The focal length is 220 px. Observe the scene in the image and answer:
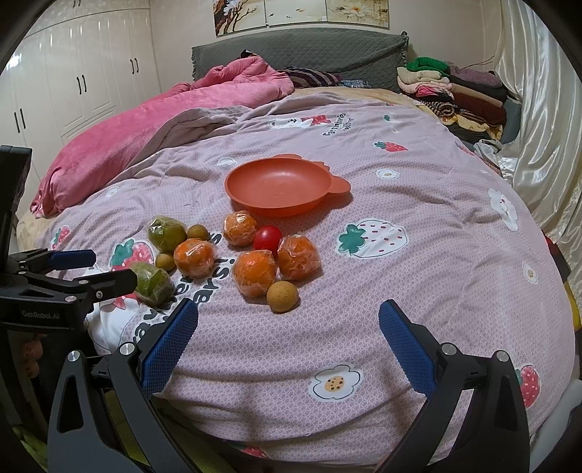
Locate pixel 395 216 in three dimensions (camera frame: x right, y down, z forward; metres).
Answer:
(0.125, -0.027, 0.238)

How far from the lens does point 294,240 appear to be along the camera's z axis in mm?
195

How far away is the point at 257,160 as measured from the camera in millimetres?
332

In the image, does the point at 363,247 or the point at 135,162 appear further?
the point at 135,162

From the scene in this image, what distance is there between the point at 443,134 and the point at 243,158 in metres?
0.592

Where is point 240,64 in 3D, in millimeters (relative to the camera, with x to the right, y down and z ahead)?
(-339, -1251, 1211)

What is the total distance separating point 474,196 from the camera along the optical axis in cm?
24.6

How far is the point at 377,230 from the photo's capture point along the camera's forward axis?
223 mm

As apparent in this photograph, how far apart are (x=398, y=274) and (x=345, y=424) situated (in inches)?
5.22

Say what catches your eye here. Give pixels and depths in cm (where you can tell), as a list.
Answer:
- shiny cream curtain [538, 109]
- empty orange plate [280, 186]: 30.1 cm
- red tomato [267, 237]: 21.5 cm
- pink blanket [121, 134]: 39.0 cm

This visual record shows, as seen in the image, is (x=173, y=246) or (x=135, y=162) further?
(x=135, y=162)

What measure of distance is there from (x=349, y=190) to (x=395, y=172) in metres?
0.119

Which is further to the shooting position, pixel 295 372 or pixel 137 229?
pixel 137 229

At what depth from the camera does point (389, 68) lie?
1.374 m

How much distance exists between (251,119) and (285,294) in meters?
0.580

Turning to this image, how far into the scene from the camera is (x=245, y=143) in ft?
1.347

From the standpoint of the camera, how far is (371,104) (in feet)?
2.401

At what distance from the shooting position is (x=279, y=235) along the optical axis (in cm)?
22.0
